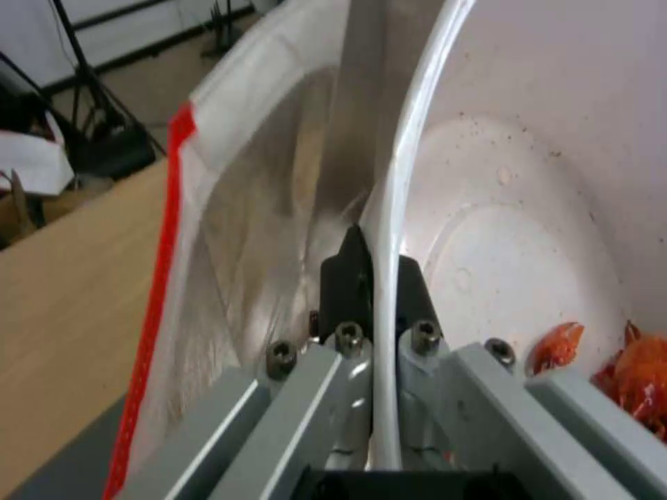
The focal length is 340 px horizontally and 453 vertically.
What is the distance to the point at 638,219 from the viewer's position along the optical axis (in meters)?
0.201

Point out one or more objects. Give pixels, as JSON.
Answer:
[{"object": "takeout bag", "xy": [236, 188]}]

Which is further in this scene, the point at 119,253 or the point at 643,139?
the point at 119,253

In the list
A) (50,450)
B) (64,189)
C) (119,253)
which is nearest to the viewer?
(50,450)

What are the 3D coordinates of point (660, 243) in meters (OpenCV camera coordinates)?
(0.190, -0.004, 0.194)

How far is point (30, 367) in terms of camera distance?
359 mm

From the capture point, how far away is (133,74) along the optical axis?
2.446 metres

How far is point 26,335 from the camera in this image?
380 millimetres

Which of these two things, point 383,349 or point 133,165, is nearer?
point 383,349

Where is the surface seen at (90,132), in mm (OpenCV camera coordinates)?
(-1316, -487, 1813)

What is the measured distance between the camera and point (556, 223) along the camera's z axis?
0.705ft

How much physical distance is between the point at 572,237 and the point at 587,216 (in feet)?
0.044

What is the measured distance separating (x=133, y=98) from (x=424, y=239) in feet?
8.605

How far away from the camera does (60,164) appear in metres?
1.437

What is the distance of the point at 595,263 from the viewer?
0.213 meters

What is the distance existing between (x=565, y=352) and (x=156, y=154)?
2126 millimetres

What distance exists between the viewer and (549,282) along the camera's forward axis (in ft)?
0.693

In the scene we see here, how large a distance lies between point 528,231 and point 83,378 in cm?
42.7
